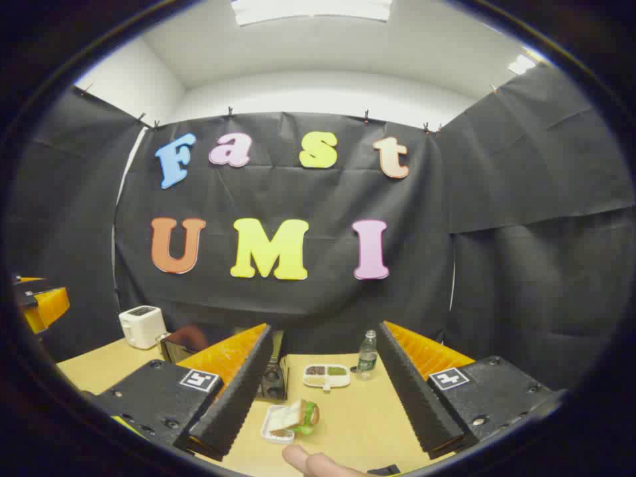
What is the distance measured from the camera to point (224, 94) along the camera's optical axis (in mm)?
1036

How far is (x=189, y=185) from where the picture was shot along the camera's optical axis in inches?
36.35

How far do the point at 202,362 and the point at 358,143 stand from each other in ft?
3.844

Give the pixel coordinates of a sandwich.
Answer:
(301,414)

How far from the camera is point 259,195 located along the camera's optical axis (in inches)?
37.77

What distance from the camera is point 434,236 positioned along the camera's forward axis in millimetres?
940

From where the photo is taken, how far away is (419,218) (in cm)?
96.8

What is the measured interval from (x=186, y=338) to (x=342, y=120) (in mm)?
1319

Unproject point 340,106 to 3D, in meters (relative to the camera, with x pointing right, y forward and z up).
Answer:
(0.138, 1.047, 0.898)

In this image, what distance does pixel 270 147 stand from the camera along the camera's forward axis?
98.4 cm

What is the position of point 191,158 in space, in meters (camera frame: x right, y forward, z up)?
(-0.690, 0.941, 0.506)

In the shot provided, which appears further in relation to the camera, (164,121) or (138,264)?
(164,121)

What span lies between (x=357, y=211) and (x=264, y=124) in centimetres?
75.0

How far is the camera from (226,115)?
0.986m

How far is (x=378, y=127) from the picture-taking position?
3.379ft

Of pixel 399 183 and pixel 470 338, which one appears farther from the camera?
pixel 399 183

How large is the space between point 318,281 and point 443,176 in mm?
907

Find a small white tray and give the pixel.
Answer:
(278,439)
